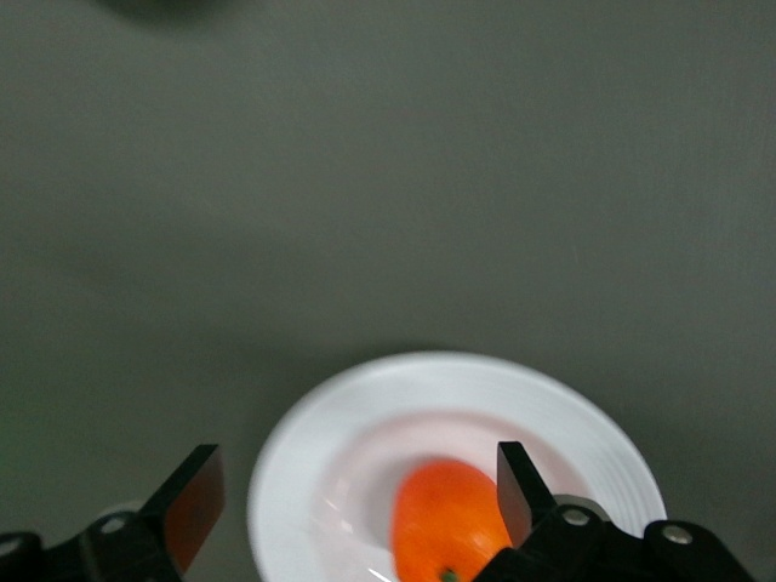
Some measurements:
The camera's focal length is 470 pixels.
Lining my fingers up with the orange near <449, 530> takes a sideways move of 3.9 centimeters to the right.
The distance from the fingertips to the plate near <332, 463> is 11.0 centimeters.
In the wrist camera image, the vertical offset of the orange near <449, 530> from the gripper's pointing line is 6.0 centimeters down.
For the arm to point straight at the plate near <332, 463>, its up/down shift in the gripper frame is 4.2 centimeters down.
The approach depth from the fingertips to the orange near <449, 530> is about 6.3 centimeters.
